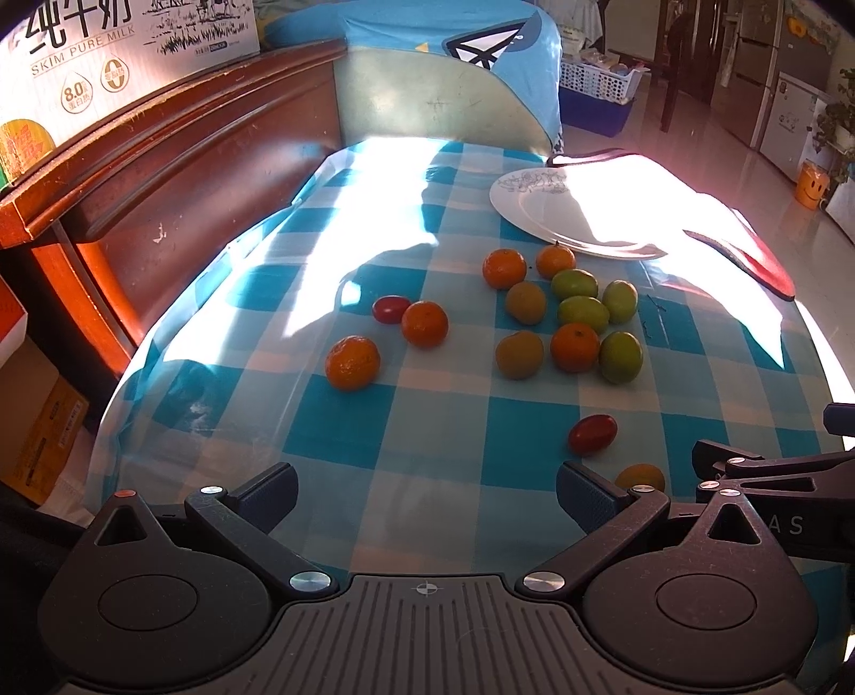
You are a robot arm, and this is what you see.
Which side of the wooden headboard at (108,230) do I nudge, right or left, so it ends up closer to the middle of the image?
left
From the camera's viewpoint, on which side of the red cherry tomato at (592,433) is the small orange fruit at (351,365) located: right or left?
left
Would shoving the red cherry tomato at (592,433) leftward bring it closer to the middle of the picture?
yes
